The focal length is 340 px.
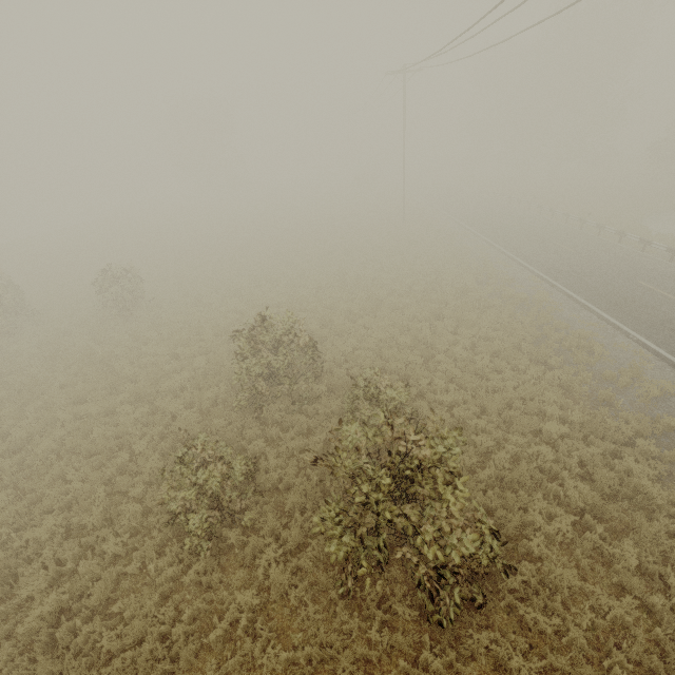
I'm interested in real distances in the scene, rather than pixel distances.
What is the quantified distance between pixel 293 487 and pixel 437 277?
615 inches

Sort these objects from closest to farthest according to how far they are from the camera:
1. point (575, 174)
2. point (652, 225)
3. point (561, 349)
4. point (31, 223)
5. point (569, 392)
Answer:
point (569, 392)
point (561, 349)
point (652, 225)
point (575, 174)
point (31, 223)

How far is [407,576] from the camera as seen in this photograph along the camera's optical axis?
7.08 metres

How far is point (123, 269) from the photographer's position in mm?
18703

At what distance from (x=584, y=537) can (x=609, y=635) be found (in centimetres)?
168

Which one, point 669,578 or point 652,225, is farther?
point 652,225

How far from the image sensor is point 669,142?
1320 inches

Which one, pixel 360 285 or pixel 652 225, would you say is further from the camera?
pixel 652 225

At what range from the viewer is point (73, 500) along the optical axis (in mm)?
9195

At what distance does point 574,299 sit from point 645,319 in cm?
291

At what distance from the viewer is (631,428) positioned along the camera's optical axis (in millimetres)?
9539

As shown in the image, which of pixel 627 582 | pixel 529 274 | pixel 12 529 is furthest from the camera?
pixel 529 274

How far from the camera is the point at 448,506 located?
6008 millimetres

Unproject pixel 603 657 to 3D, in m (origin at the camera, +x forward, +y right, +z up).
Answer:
(5.79, 4.57, -5.49)

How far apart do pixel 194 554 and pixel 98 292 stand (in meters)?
16.4

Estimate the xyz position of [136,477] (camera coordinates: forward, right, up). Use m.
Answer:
(9.83, -5.85, -4.07)

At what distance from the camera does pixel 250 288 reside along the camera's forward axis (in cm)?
2127

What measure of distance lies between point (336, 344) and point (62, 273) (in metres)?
25.0

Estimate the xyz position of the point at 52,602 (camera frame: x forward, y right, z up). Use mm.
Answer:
(6656, -5627, -5231)

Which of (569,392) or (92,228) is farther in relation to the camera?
(92,228)

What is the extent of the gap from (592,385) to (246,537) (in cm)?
1162
